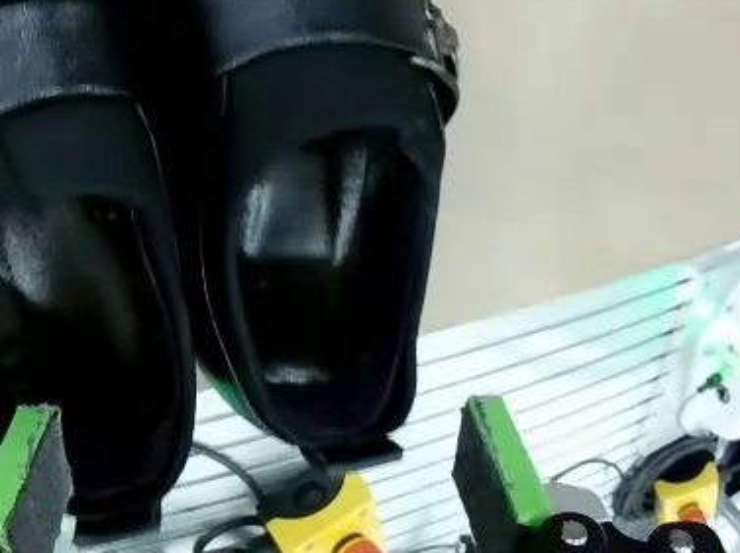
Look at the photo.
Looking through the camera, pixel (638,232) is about 36.0 cm away.
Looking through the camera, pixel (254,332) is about 17.5 cm away.
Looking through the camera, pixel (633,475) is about 79.1 cm away.
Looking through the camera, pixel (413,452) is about 59.1 cm away.
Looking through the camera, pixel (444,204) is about 29.3 cm away.
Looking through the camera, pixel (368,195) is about 17.3 cm away.
